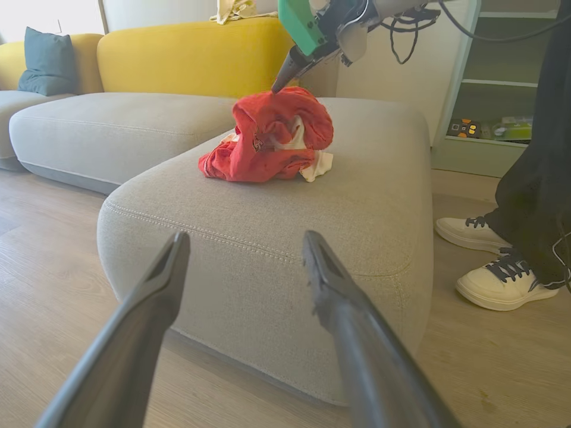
Can you tell me whether point (360,156) or point (487,80) is closer to the camera? Point (360,156)
Say whether point (513,159) is located less than 240 cm from the camera that shot this. Yes or no? Yes
How much more distant from the viewpoint is point (137,111) than point (326,180), in centimeters? 51.0 cm
Check: point (96,104) nearer than 200 cm to camera? Yes or no? Yes
Can you estimate how far point (513,159) is from point (326,180), in centimeters? 136.0 cm
How far would I have to move to get from point (360,156) to point (487,80) in a straight line, in centimeters? 116.6 cm
50 cm — is point (531,154) closer than that to the camera? Yes or no? No
what's the real distance point (96,104) to point (531,154)
Give it in centimeters. 148.0 cm
